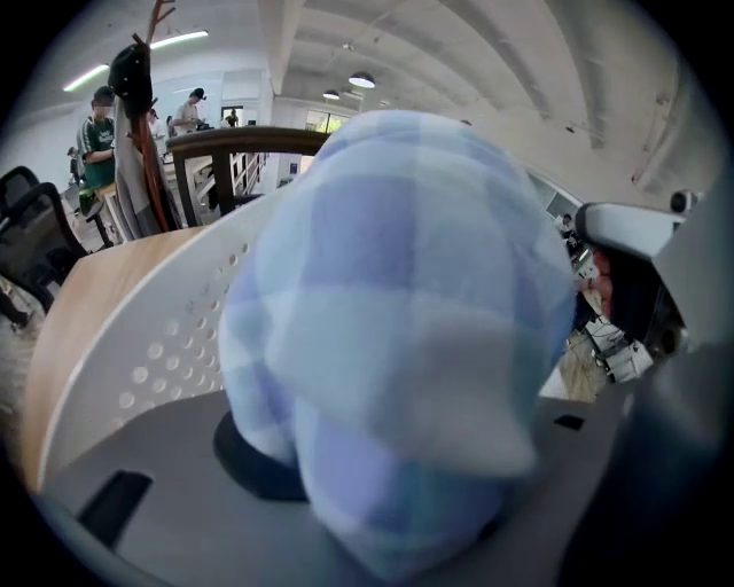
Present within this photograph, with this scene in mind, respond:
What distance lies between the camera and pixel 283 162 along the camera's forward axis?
17.539 ft

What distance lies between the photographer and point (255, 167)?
188.7cm
